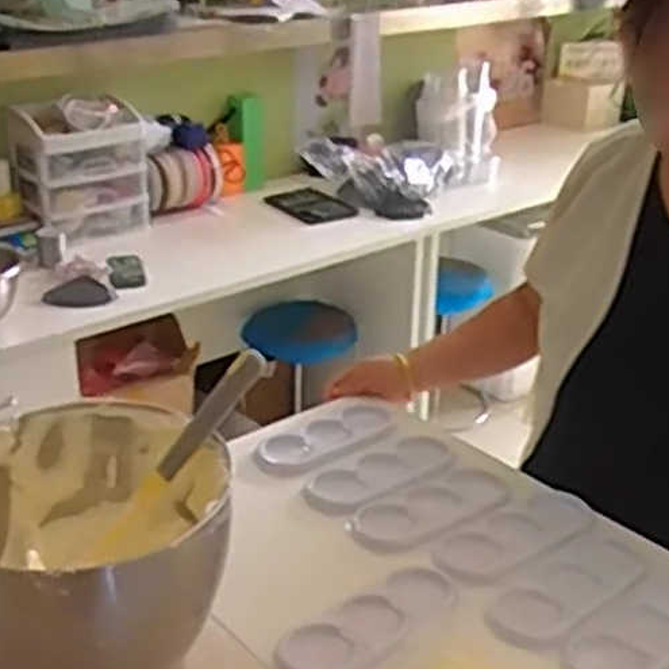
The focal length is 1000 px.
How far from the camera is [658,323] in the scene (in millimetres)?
1166

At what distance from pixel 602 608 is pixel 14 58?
2232 millimetres

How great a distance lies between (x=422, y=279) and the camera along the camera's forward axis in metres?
2.932

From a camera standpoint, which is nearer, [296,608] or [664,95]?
[296,608]

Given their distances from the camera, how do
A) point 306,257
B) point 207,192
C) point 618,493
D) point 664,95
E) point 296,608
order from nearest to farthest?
point 296,608 → point 664,95 → point 618,493 → point 306,257 → point 207,192

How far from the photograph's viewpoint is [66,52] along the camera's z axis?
270.0cm

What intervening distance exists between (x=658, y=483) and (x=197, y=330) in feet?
4.948

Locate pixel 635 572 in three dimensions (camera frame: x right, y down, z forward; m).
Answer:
(0.314, 0.248, 1.055)

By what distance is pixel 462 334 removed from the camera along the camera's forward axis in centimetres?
144.4

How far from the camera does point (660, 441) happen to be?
119.3 cm

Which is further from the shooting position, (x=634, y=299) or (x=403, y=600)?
(x=634, y=299)

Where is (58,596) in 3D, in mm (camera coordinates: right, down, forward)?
(-199, 190, 716)

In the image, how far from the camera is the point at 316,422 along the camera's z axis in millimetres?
1355

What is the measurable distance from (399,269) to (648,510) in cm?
169.3

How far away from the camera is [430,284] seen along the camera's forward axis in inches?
116.28

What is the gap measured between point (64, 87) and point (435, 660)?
2.218 metres

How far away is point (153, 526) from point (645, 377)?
614 mm

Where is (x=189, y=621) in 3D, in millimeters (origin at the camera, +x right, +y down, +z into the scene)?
(-120, 237, 823)

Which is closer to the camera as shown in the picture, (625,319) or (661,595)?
(661,595)

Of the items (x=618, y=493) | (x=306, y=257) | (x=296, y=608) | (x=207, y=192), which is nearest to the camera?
(x=296, y=608)

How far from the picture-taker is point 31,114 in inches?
103.12

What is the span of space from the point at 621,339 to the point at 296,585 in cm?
48.0

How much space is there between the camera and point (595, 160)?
1.282 metres
